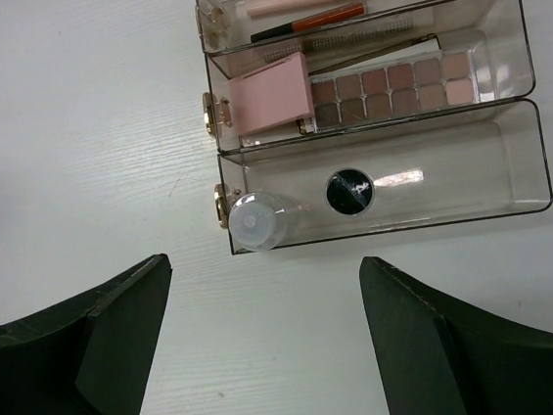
I'd like the distance from the camera to the spot at (392,103).
Answer:
31 centimetres
Give the 3D distance separating the brown palette at (393,84) and the pink square at (271,96).
Answer:
10 centimetres
how far the small black compact at (349,191) from the spot at (22,134)
Answer:
36 centimetres
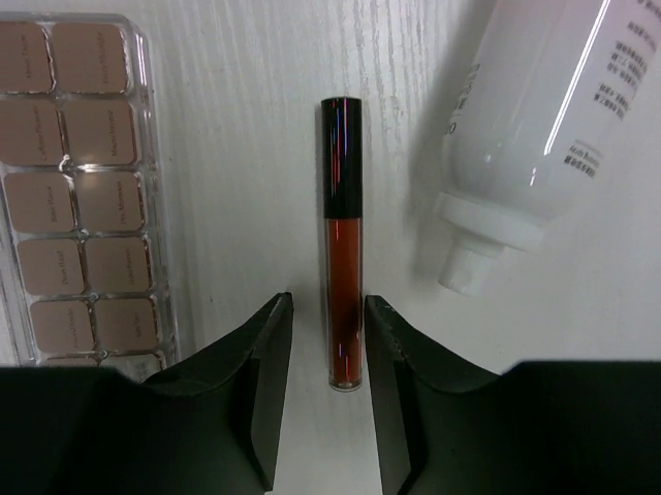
I'd like the distance from the camera to the black cap at (343,160).
Answer:
13 centimetres
Give the 3D distance separating the black cap at (343,160) and the spot at (191,317).
Answer:
8 centimetres
how far the spot at (125,367) from the spot at (621,41)
Answer:
17 centimetres
